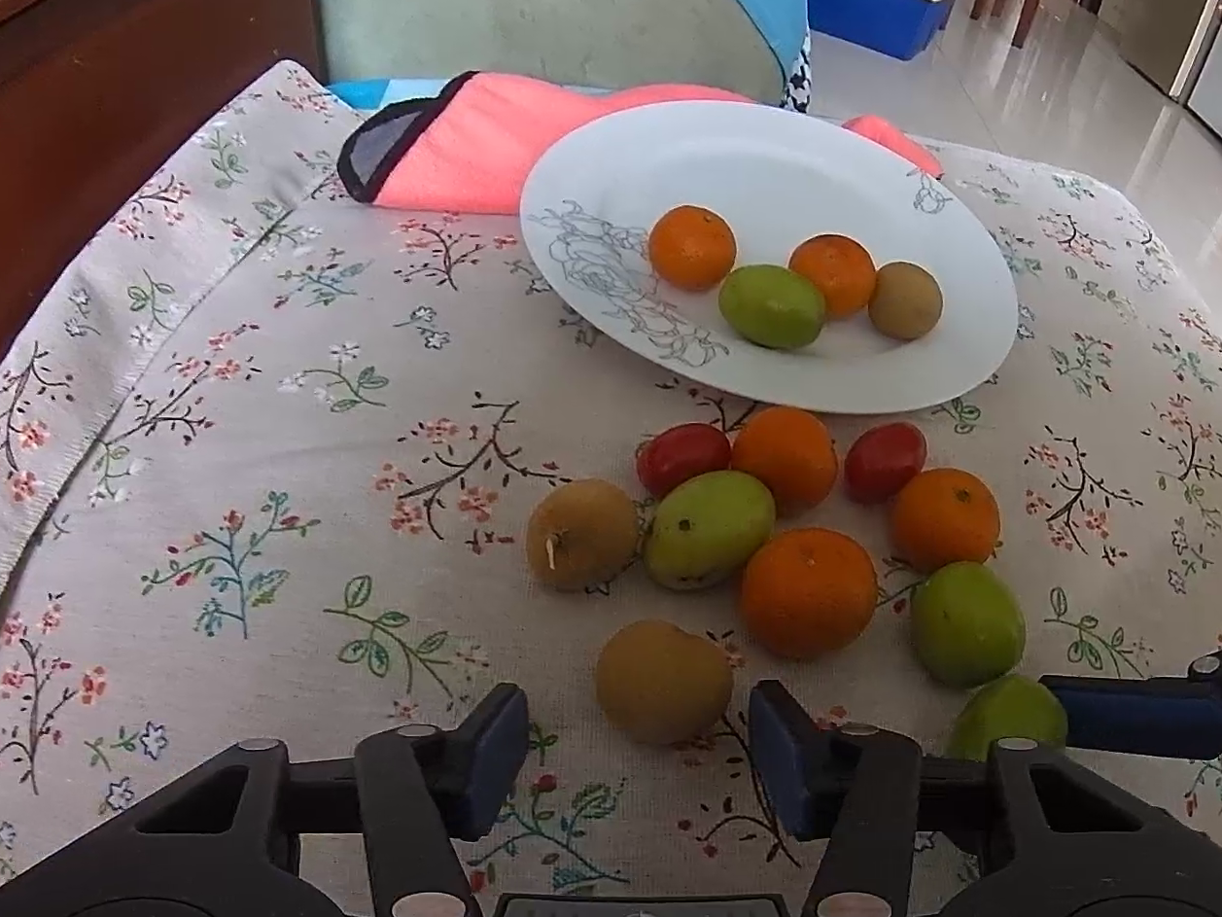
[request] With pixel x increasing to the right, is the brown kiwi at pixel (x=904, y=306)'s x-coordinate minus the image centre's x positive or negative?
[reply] positive
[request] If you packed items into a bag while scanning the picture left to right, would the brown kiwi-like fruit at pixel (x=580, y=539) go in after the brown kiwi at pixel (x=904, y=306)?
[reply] no
